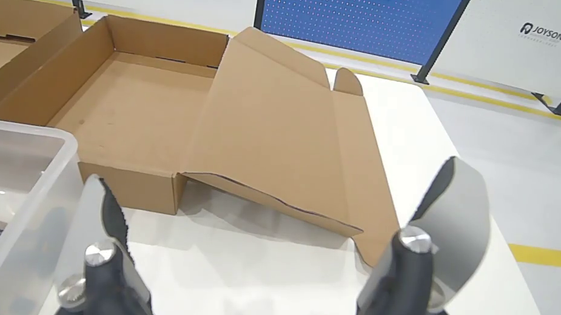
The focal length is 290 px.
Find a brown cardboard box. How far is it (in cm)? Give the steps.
Position in the image: (262, 128)
Endpoints: (27, 78), (382, 163)
Apparent size = √((382 - 27)² + (163 - 78)²) = 365 px
True size ≈ 48.3 cm
Depth = focal length × true size / apparent size = 290 × 48.3 / 365 = 38.4 cm
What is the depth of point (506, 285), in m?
0.319
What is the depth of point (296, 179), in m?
0.316
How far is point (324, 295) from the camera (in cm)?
28.2
